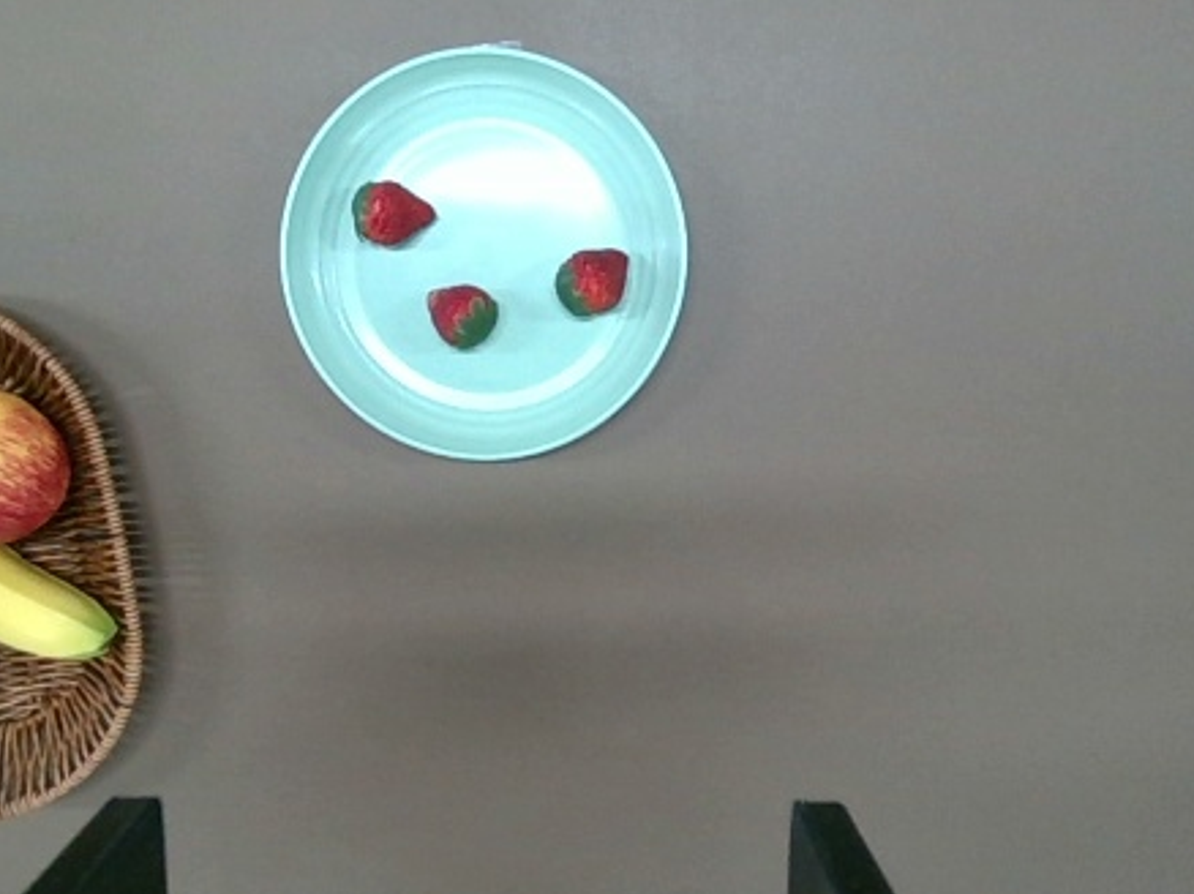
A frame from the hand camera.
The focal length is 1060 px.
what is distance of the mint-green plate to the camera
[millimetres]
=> 525 mm
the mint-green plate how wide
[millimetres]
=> 198 mm
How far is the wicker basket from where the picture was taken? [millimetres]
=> 566 mm
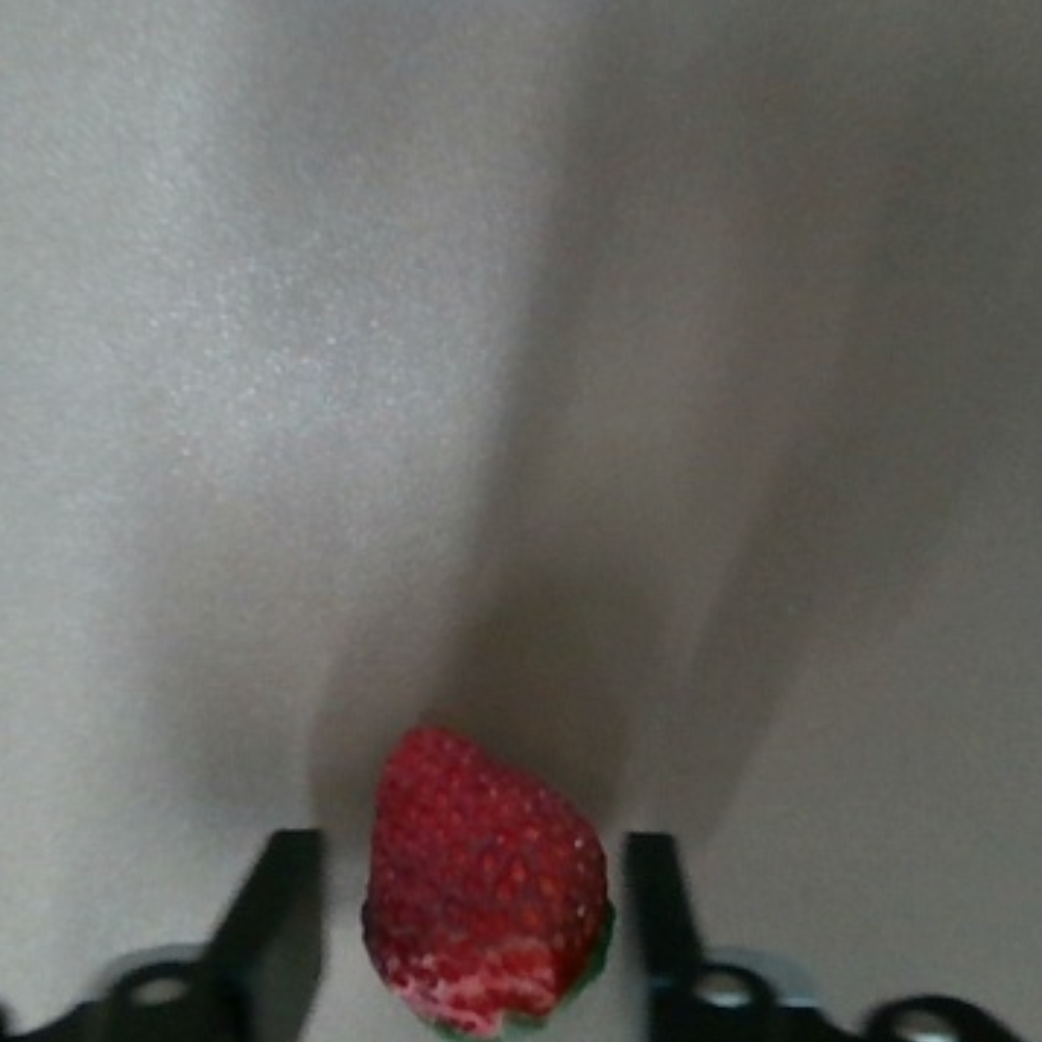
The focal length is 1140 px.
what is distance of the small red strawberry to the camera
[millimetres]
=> 134 mm
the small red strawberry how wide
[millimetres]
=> 32 mm
